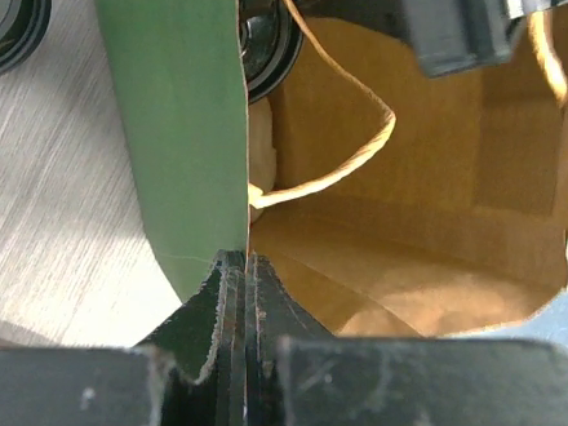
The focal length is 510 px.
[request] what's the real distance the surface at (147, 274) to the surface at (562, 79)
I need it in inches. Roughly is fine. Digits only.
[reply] 12
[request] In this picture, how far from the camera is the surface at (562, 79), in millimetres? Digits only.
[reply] 168
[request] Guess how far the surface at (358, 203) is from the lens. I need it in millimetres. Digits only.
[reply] 287
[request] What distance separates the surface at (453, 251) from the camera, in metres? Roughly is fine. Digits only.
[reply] 0.22
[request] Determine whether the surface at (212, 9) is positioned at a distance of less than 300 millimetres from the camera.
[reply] Yes.
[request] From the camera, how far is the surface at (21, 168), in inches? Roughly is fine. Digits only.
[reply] 13
